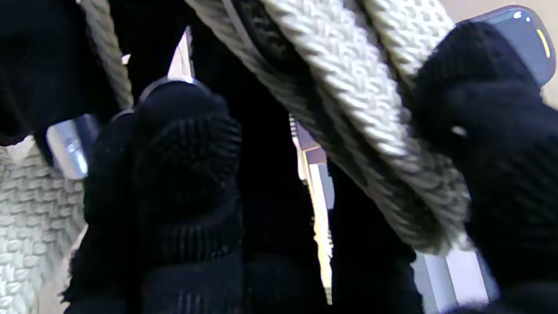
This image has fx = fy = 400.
<question>How much distance separates the camera from the surface at (30, 208)? (Unit: cm) Format: JSON</question>
<answer>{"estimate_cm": 11.5}</answer>
<question>How much distance separates the camera from the surface at (459, 6)? (Unit: cm) Format: JSON</question>
<answer>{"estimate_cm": 39.6}</answer>
<question>How much distance separates the camera from the surface at (553, 70)? (Unit: cm) Format: JSON</question>
<answer>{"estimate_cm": 35.5}</answer>
<question>How much distance separates the camera from the surface at (548, 4)? (Unit: cm) Format: JSON</question>
<answer>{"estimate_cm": 36.3}</answer>
